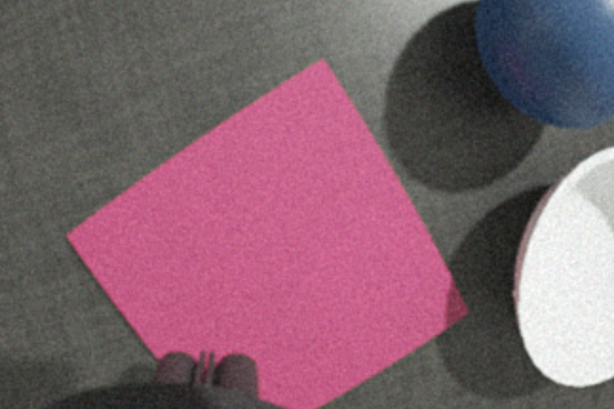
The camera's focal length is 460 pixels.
My fingers reach the ball once I move nine centimetres right, ten centimetres up and two centimetres back.
From the viewpoint of this photo, the bowl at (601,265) is fourteen centimetres away.
Relative to where the gripper currently aims, the tile lies two centimetres right and three centimetres up.
The tile is at a depth of fourteen centimetres.
Moving straight along its axis, the tool tip reaches the level of the surface at (438,250) after three centimetres.
The in-plane displacement between the gripper axis and the bowl amounts to fifteen centimetres right and two centimetres up.
